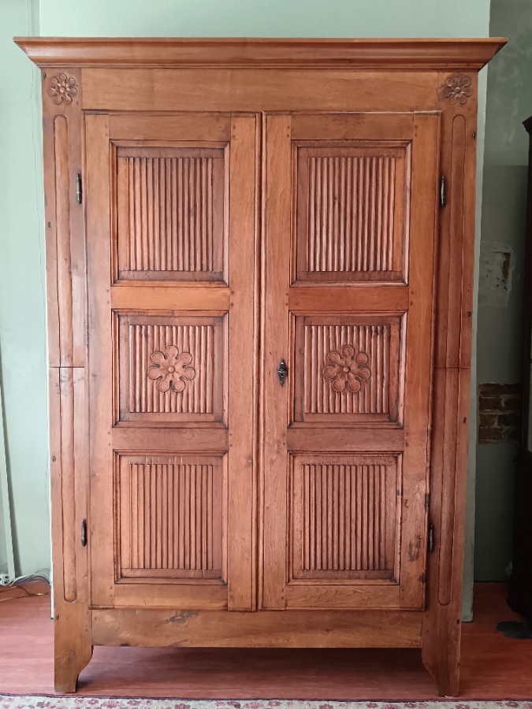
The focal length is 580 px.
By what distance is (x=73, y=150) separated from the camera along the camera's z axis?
2.02m

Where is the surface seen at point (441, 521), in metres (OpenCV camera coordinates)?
(0.63, 0.60, 2.11)

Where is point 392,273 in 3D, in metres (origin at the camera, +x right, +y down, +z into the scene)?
(0.45, -0.29, 2.06)

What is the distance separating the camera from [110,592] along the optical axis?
6.94ft

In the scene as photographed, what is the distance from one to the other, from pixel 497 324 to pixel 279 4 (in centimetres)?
182

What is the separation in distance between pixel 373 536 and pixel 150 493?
2.70 ft

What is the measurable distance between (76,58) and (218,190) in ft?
2.10

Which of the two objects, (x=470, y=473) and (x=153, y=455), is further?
(x=470, y=473)

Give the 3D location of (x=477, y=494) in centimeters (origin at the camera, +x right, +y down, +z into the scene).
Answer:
(110, 73, 303)

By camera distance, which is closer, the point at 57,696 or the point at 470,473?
the point at 57,696

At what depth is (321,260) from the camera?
2.05 meters

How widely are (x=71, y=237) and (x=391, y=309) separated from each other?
1.15m

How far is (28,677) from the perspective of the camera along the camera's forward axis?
2248 millimetres

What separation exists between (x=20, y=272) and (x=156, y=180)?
123 centimetres

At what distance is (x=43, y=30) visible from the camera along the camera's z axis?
2510 millimetres

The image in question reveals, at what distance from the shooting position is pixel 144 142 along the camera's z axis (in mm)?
2018

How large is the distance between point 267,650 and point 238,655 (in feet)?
0.44

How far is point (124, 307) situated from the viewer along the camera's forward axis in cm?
206

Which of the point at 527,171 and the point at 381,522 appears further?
the point at 527,171

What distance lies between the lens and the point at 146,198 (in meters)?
2.04

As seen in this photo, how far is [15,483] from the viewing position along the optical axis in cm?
298
